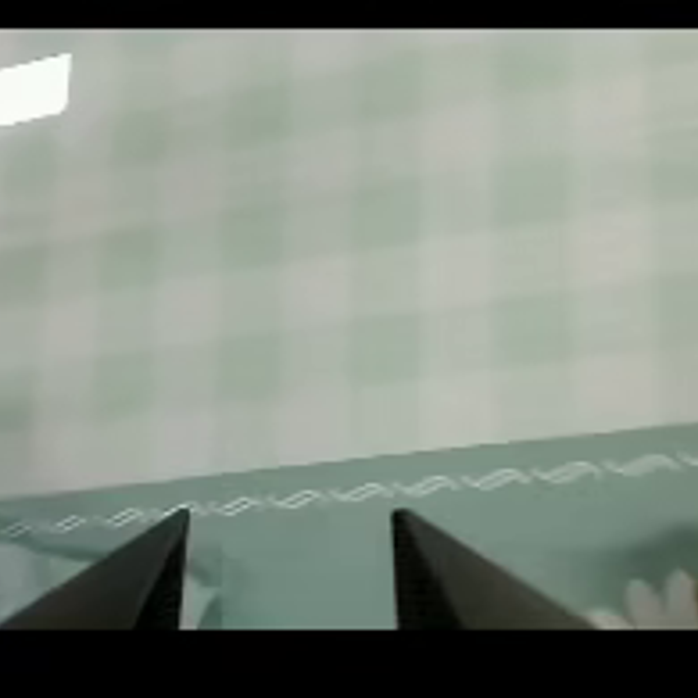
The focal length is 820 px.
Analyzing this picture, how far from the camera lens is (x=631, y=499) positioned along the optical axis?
416 mm

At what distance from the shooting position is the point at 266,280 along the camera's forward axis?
1.586 ft

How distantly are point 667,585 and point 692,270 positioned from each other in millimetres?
159

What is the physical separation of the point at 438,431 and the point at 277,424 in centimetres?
9.0

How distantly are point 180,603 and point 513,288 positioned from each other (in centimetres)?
31.3

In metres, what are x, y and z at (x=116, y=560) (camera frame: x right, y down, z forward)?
(-0.045, 0.041, 0.155)

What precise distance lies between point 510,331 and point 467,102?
139 mm

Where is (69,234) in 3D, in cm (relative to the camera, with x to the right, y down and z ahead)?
(-17.9, -7.4, 51.8)

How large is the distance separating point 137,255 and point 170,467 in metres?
0.14

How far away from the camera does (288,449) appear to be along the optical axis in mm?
457

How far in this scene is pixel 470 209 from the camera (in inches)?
18.48

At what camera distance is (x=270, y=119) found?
50.9 centimetres

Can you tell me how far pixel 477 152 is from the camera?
47.7 cm

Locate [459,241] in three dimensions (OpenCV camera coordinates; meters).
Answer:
(0.062, -0.060, 0.466)

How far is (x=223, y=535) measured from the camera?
452 mm

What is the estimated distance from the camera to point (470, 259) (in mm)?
463

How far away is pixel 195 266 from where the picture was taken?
0.49m

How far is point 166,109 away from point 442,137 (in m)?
0.18
